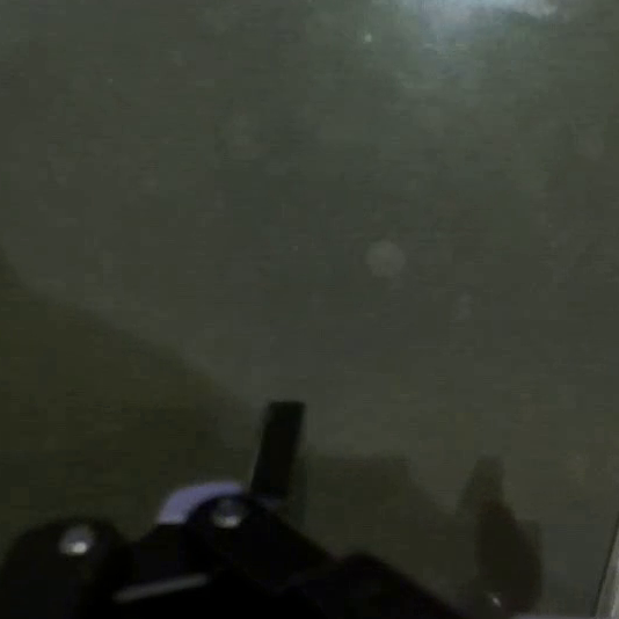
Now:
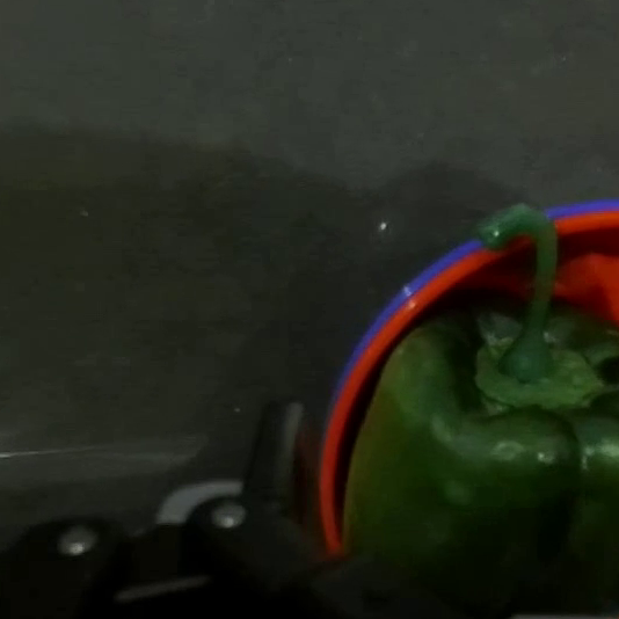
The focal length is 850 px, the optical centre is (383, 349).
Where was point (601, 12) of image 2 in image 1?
[530, 528]
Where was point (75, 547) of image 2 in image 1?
on the gripper
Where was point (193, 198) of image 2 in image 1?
hidden
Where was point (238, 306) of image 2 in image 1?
out of view
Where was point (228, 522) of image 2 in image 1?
on the gripper
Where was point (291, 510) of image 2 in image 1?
on the gripper
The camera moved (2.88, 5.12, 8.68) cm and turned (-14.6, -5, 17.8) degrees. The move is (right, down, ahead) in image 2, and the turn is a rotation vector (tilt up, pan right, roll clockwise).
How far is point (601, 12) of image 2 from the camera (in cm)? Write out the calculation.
In image 1: (530, 528)
Lens distortion: small
Without the rotation = (530, 528) rotated by (14.6, 5, -17.8) degrees = (619, 248)
Shift in y = 248 - 12 = 236 px
Pixels from centre = 248 - 349 = -101 px
Depth = (focal length * move down - pixels from centre * move ahead) / shift = (850 * 5.12 - (-101) * 8.68) / 236 = (4352 - (-876.68)) / 236 = 5228.68 / 236 = 22.2 cm
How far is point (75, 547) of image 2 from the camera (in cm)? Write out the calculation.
In image 1: it moves with the camera, so can't triangulate
Estimated depth: about 10.5 cm
